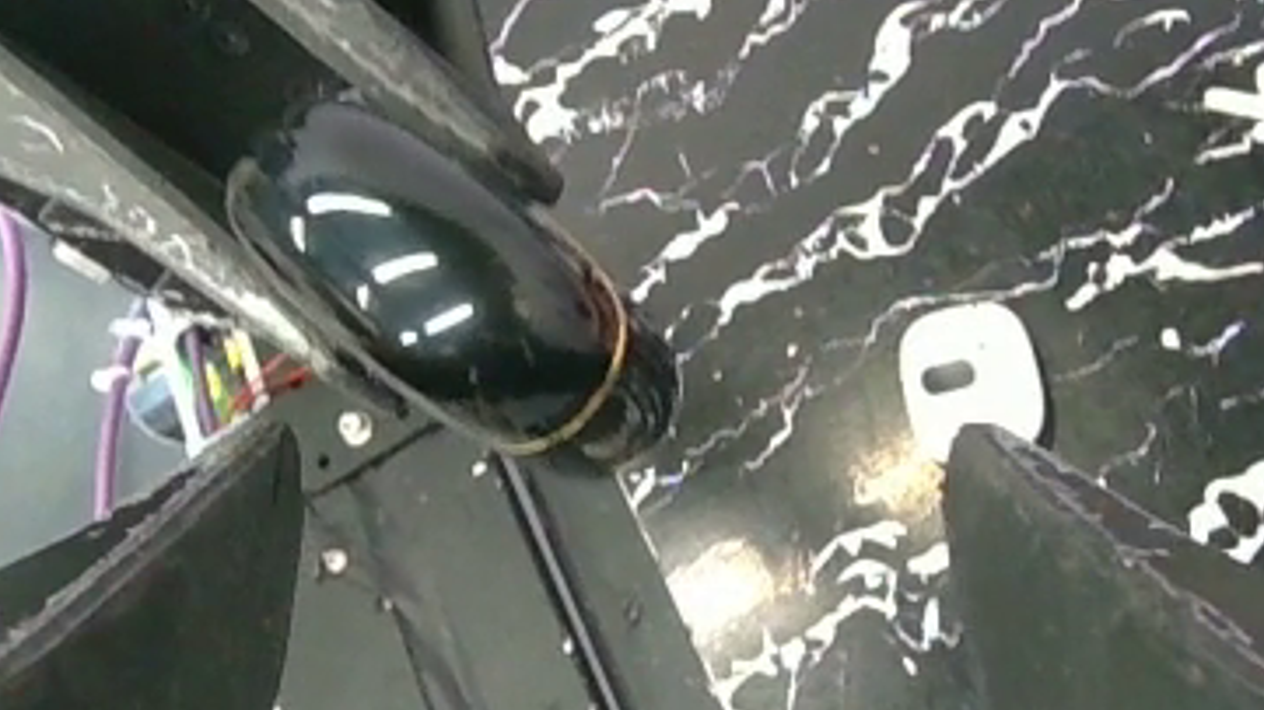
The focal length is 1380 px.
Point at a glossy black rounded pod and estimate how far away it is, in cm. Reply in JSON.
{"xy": [446, 285], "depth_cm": 13.0}
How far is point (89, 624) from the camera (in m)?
0.092
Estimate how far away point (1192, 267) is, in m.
0.472
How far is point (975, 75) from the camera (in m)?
0.529
